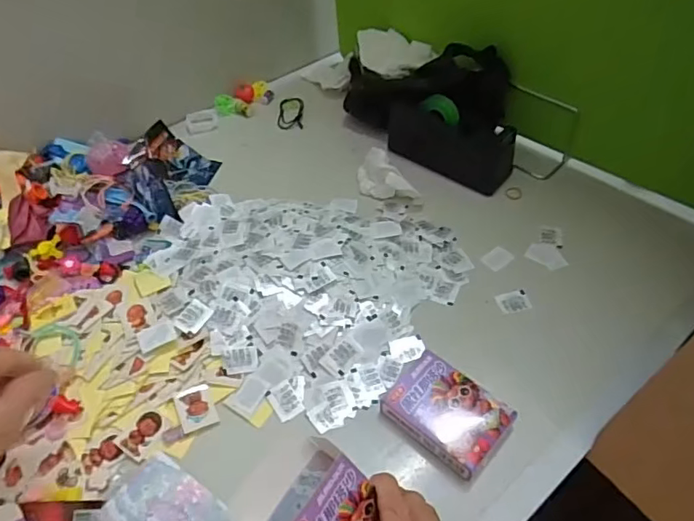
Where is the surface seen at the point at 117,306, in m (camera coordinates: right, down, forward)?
(-0.218, 0.044, 0.508)

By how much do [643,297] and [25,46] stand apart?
80.7cm

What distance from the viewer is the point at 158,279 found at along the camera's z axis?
0.53 m

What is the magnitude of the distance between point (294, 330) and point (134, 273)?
18.2 cm

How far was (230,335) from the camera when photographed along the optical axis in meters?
0.49

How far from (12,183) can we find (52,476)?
0.33m

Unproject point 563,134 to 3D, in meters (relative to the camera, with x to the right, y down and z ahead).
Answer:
(0.261, -0.151, 0.646)

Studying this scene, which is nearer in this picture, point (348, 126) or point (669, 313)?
point (669, 313)

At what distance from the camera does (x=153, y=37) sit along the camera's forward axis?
776mm

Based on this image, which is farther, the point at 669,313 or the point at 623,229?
the point at 623,229

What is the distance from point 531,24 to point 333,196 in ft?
1.02

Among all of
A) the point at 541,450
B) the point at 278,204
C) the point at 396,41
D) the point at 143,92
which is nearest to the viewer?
the point at 541,450

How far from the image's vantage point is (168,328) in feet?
1.59

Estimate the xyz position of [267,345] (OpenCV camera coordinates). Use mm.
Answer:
(-73, 78, 491)

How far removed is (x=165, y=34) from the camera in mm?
780

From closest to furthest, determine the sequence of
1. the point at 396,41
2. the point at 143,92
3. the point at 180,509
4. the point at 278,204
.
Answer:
the point at 180,509 → the point at 278,204 → the point at 396,41 → the point at 143,92

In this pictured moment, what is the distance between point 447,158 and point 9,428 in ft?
1.64

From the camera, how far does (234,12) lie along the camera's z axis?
785 millimetres

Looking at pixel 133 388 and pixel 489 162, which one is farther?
pixel 489 162

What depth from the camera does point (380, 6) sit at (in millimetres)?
775

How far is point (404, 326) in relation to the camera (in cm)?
51.4

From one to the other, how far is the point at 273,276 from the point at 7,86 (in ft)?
1.58

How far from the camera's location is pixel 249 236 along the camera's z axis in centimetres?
56.0
